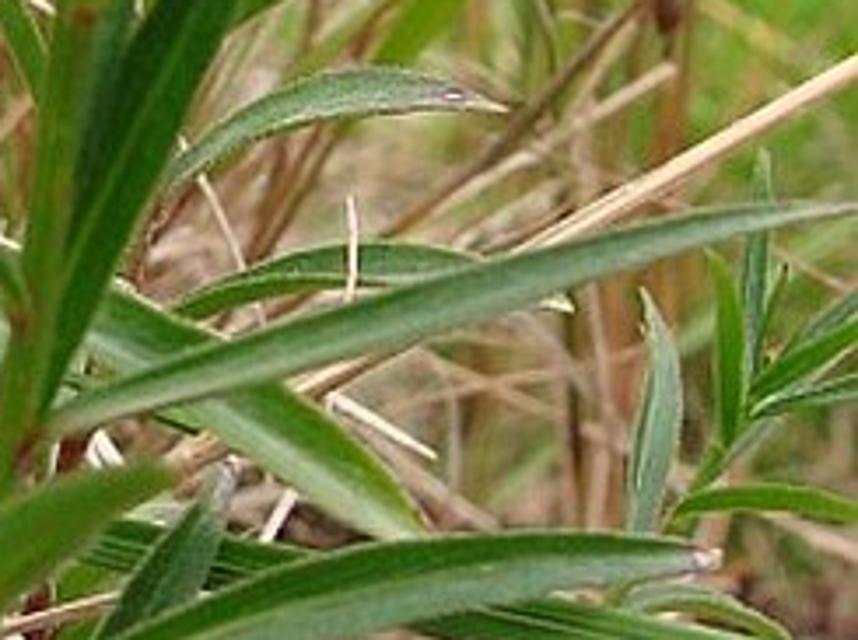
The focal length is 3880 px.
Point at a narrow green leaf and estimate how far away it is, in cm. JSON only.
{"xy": [418, 309], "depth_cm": 33.2}
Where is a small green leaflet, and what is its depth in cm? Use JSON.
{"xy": [323, 617], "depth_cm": 33.2}
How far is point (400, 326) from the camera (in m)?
0.332
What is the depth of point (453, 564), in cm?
33.4
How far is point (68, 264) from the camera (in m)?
0.318
